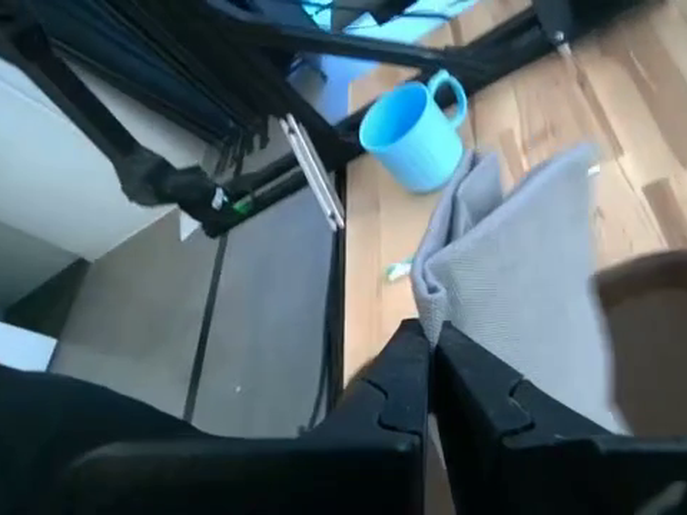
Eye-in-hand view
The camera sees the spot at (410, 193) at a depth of 55.8 centimeters.
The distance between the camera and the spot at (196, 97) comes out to 308.5 centimeters.
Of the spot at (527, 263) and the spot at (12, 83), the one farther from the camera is the spot at (12, 83).
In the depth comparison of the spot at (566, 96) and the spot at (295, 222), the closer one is the spot at (566, 96).
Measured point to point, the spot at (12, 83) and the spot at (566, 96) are 306.7 centimeters apart.
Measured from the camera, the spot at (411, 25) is 73.2 centimeters away.
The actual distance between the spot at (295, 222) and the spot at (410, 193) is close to 177.0 centimeters.
